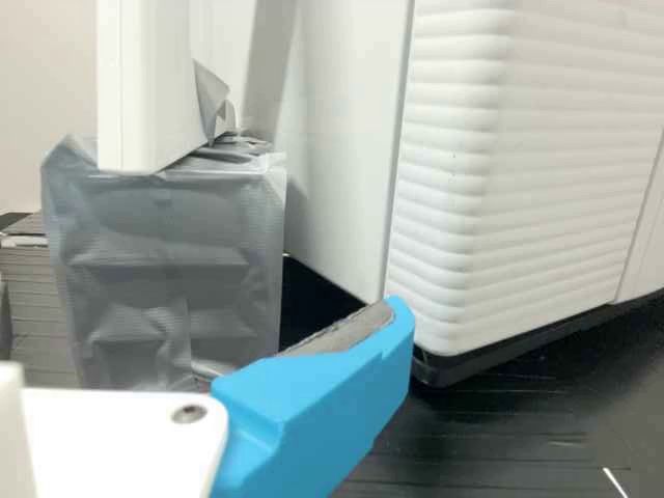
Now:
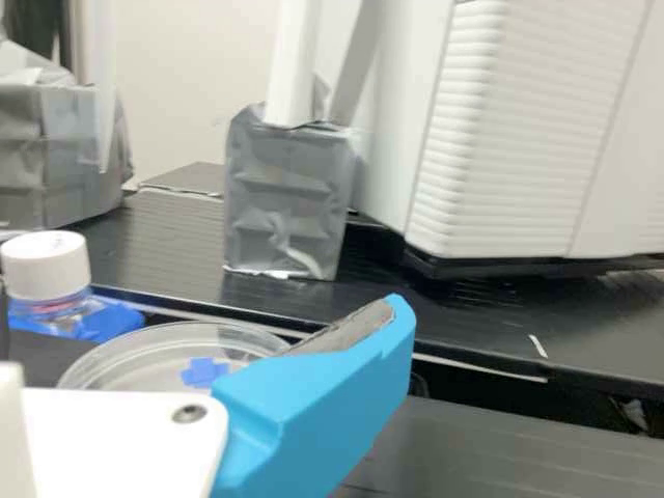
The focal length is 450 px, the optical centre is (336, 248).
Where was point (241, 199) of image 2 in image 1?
[93, 297]
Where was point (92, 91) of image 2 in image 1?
out of view
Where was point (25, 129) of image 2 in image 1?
out of view
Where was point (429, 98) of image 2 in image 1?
[394, 91]
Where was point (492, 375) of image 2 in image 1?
out of view
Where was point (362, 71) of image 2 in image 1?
[280, 51]
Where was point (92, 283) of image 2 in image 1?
out of view
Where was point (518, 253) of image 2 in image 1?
[555, 319]
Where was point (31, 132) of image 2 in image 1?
out of view
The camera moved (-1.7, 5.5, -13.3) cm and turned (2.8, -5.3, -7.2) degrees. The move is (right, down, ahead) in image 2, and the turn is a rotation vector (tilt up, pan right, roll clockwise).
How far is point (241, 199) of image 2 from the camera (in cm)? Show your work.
In image 1: (93, 297)
Lens distortion: small
Corrected for the turn = (93, 297) rotated by (-2.8, 5.3, 7.2) degrees = (138, 289)
Shift in x = 138 - 241 = -103 px
Pixels from centre = 138 - 336 = -198 px
Depth = (focal length · move right - pixels from centre · move ahead) / shift = (450 · (-1.7) - (-198) · (-13.3)) / (-103) = (-765 - 2633.4) / (-103) = -3398.4 / (-103) = 33.0 cm
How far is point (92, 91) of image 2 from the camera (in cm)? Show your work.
In image 1: out of view, so can't triangulate
Depth by eye ≈ 39.7 cm
